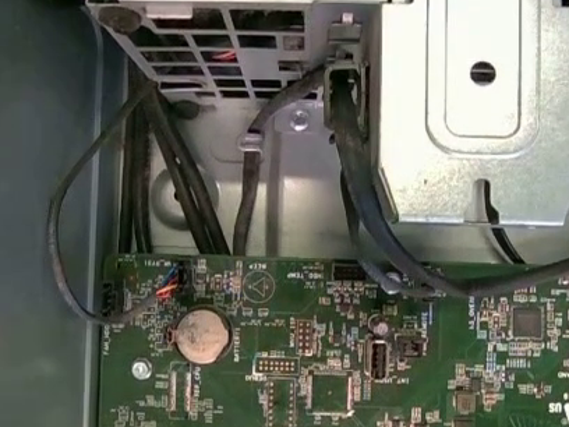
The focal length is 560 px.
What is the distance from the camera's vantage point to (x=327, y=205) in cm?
22.6

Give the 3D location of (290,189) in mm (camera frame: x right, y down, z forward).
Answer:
(3, -10, 228)

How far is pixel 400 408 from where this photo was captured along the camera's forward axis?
0.673ft

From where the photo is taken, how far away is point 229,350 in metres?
0.209

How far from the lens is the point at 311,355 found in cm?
20.8

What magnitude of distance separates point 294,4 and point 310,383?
13.4cm

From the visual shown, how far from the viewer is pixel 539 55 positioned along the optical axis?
0.432 ft

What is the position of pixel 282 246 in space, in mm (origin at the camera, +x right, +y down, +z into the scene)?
(-1, 14, 226)

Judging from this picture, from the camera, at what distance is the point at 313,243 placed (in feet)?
0.738

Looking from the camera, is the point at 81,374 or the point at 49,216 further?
the point at 81,374

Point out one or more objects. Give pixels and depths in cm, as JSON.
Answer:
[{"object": "metal drive cage", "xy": [486, 84], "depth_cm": 13.2}]

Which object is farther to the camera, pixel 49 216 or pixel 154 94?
pixel 154 94

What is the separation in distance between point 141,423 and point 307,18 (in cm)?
15.7

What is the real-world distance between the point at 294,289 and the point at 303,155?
0.183 feet

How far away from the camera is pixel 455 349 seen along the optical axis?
0.677 feet

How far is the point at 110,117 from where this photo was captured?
0.217 m

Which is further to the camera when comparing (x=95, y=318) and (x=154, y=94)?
(x=154, y=94)

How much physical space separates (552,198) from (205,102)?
14.4 centimetres
